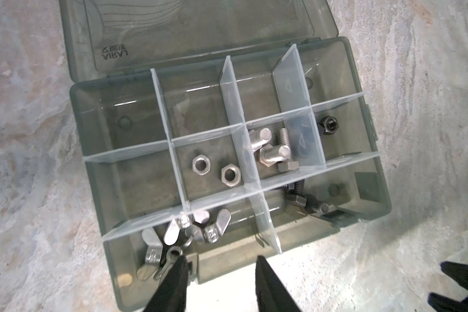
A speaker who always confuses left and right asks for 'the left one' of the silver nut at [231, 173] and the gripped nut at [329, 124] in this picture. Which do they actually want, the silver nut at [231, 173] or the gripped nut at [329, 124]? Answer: the gripped nut
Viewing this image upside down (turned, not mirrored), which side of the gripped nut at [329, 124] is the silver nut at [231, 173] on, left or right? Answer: right
